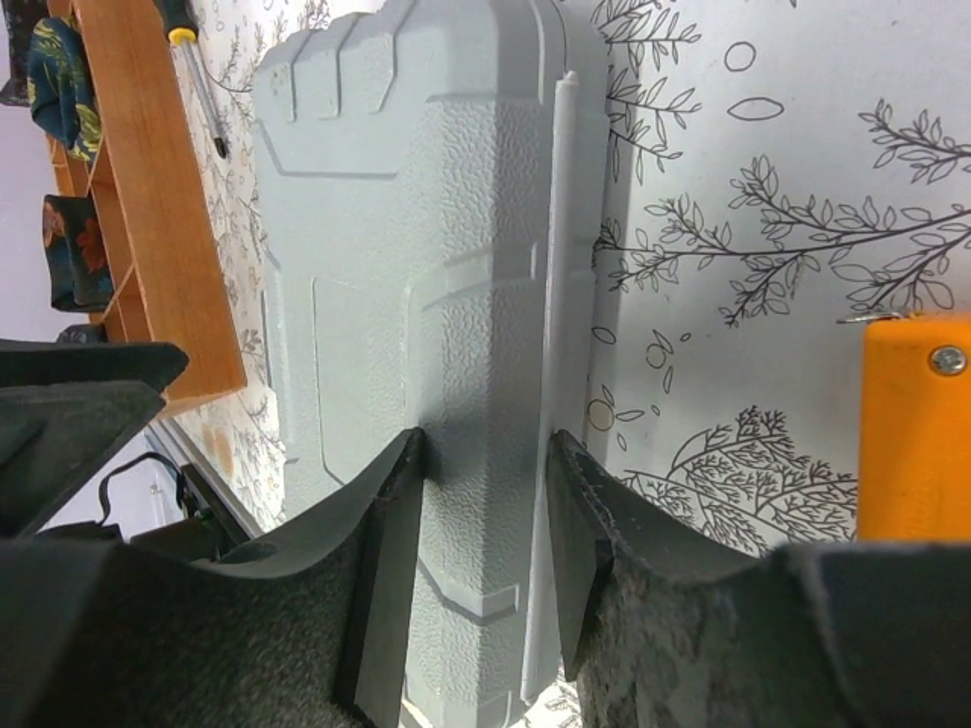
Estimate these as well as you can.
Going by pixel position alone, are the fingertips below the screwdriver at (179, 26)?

Yes.

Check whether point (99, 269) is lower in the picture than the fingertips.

No.

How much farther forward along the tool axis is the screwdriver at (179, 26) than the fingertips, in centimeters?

Roughly 28.3 cm ahead of the tips.

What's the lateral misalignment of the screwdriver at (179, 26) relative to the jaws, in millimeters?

Should be 178 mm left.

